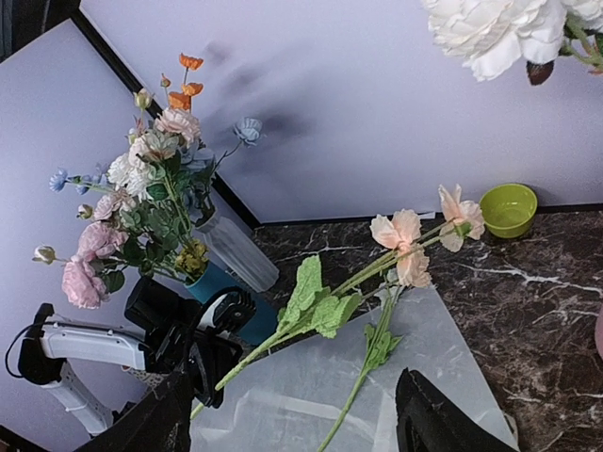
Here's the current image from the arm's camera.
Looking through the camera, the spot at pixel (130, 360) is about 423 mm away.
Of the spot at pixel (497, 204) and the spot at pixel (27, 278), the camera is closer to the spot at pixel (497, 204).
distance from the spot at pixel (497, 204) to the spot at pixel (154, 142) is roughly 600 mm
The estimated depth of the spot at pixel (252, 97) from the camera is 673 mm.
The estimated distance from the spot at pixel (130, 360) to the spot at pixel (325, 280) is 437 mm.
